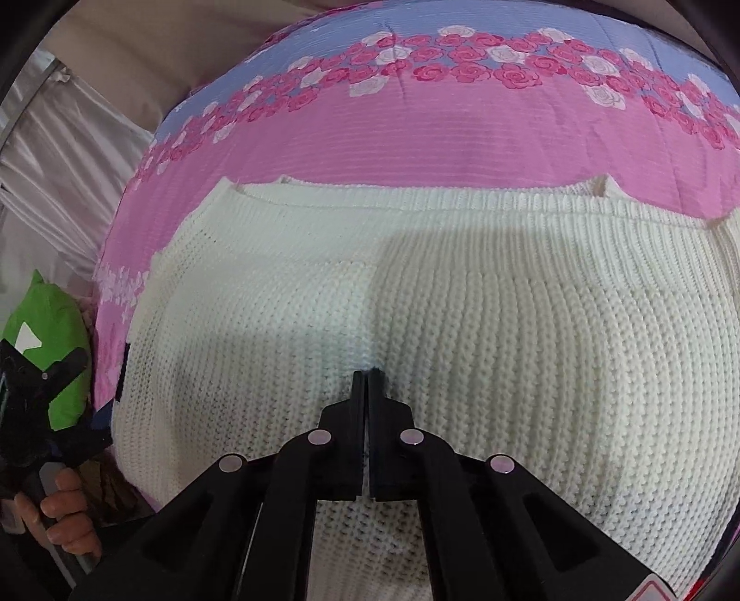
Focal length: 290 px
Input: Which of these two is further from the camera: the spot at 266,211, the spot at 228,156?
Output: the spot at 228,156
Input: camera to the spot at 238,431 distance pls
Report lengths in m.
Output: 0.113m
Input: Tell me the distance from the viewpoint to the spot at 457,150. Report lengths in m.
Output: 0.133m
